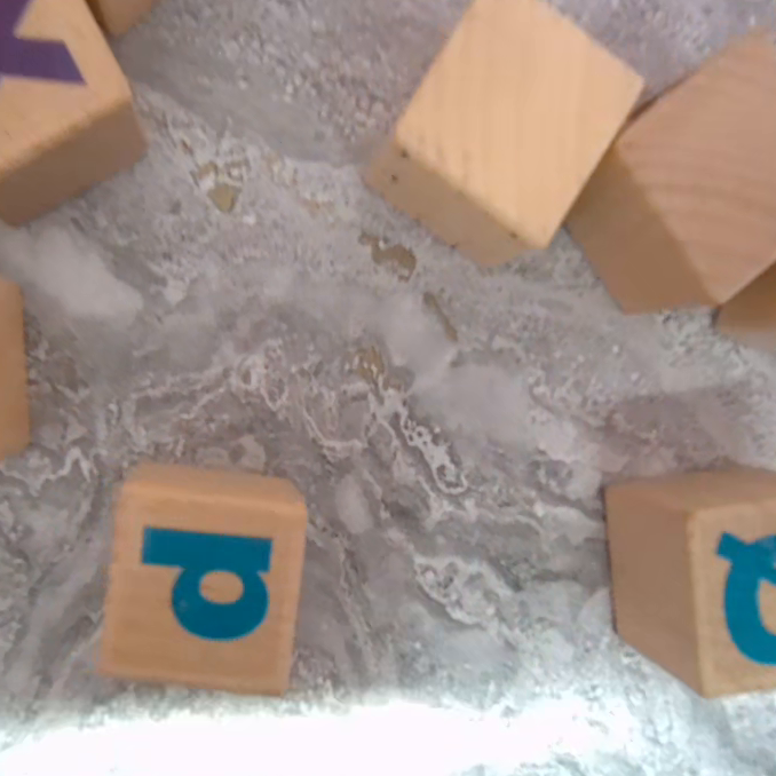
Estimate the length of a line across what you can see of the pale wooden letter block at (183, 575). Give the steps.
True size ≈ 2.9 cm
Edges: (110, 568), (300, 588)
Size in pixels = √((300 - 110)² + (588 - 568)²) = 191 px
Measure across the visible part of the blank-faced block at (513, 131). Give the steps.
True size ≈ 2.9 cm
Edges: (425, 76), (588, 179)
Size in pixels = √((588 - 425)² + (179 - 76)²) = 193 px
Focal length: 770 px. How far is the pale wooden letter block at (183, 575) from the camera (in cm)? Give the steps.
Distance from the camera = focal length · true size / size in pixels = 770 · 2.9 / 191 = 11.7 cm
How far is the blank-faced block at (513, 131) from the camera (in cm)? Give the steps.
Distance from the camera = focal length · true size / size in pixels = 770 · 2.9 / 193 = 11.6 cm
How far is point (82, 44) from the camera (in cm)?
11.2
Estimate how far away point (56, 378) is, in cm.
14.4
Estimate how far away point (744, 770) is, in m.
0.16
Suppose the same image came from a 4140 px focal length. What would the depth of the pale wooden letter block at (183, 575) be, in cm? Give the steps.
Distance from the camera = focal length · true size / size in pixels = 4140 · 2.9 / 191 = 62.9 cm
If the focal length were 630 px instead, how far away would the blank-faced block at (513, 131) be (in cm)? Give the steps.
Distance from the camera = focal length · true size / size in pixels = 630 · 2.9 / 193 = 9.5 cm
